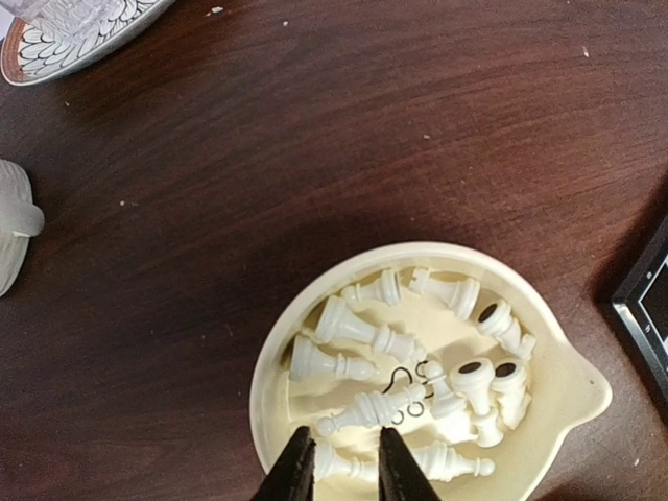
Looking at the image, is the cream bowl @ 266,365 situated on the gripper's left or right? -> left
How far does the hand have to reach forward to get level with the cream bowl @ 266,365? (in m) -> 0.033
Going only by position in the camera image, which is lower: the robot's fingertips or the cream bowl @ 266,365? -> the robot's fingertips
